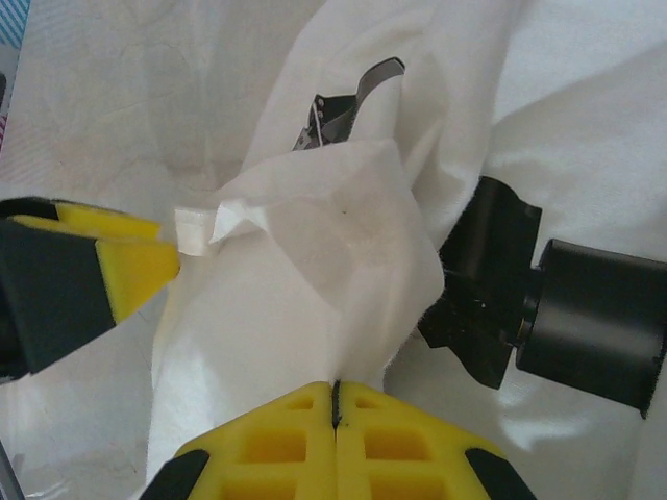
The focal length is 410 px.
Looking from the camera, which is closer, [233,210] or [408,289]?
[408,289]

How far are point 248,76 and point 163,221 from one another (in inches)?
4.41

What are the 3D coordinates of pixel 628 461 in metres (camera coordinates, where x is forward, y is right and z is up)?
(0.102, 0.075, -0.053)

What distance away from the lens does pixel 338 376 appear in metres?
0.10

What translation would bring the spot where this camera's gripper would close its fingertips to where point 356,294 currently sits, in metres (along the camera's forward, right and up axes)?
(0.016, 0.006, 0.024)

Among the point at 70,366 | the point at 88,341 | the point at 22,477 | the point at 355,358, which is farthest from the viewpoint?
the point at 22,477

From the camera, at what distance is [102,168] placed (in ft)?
1.09

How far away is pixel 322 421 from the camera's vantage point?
7.2cm

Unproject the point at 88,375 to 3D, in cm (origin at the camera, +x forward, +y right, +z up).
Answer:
(32.5, -19.3, -9.9)

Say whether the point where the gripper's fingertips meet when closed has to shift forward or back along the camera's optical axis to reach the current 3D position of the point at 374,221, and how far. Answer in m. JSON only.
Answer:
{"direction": "forward", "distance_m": 0.020}

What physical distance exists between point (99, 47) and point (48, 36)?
130 mm

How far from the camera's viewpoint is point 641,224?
0.361 feet

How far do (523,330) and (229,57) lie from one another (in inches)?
8.72

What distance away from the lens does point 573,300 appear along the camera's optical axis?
0.11m

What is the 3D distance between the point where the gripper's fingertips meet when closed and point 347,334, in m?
0.02

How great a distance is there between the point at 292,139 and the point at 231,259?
0.242 feet

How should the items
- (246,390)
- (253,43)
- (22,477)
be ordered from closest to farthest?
1. (246,390)
2. (253,43)
3. (22,477)

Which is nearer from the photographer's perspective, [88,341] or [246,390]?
[246,390]

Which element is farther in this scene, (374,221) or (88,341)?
(88,341)

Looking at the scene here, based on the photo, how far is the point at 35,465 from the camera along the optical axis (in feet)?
1.23

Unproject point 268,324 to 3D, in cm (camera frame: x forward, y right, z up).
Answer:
(13.4, -2.0, -2.4)

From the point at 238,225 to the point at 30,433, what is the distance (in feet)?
1.29

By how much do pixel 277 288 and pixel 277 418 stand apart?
2.44 inches

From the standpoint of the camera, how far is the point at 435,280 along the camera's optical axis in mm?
115

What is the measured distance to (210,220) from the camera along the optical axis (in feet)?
0.53

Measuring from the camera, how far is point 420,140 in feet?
0.42

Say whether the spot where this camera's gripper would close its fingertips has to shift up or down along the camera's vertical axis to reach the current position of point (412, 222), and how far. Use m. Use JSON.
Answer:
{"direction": "up", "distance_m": 0.043}
